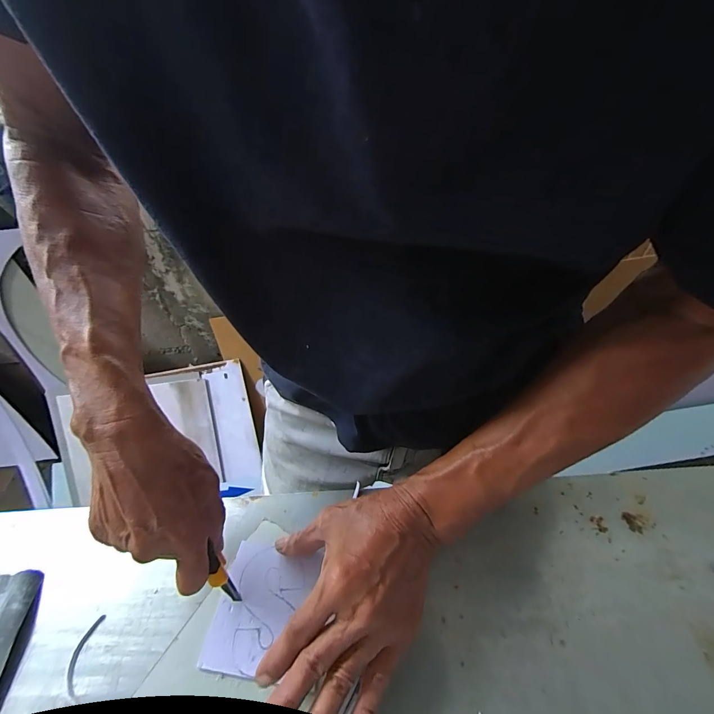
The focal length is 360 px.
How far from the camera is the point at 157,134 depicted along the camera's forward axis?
0.630ft

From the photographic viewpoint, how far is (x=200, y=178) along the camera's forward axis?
0.20 m

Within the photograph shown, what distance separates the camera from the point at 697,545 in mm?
307

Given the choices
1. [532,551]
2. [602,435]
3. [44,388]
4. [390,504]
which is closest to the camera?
[602,435]

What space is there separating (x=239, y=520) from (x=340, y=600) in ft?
0.51

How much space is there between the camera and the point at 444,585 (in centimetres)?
30.1

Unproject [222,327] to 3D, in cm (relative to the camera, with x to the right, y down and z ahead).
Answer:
(-38.9, -8.6, 103.3)

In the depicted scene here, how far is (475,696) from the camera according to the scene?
0.832ft

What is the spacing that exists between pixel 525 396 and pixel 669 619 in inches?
8.36

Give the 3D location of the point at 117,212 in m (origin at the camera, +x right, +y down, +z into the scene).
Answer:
(-0.192, -0.116, 0.285)

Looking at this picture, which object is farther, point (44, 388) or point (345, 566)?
point (44, 388)

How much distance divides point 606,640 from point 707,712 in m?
0.06

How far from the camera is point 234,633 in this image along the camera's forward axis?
11.19 inches

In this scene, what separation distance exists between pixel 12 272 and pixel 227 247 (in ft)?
3.31

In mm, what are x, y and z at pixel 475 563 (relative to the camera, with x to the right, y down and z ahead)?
(103, 180, 311)

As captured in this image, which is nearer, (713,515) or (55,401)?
(713,515)

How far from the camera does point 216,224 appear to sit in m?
0.22

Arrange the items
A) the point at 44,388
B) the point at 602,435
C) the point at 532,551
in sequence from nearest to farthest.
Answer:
the point at 602,435 → the point at 532,551 → the point at 44,388

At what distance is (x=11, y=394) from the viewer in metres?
1.13

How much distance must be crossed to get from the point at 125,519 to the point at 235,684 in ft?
0.49

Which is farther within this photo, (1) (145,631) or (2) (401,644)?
(1) (145,631)

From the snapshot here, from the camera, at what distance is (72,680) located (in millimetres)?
274

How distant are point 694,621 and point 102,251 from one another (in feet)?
1.75
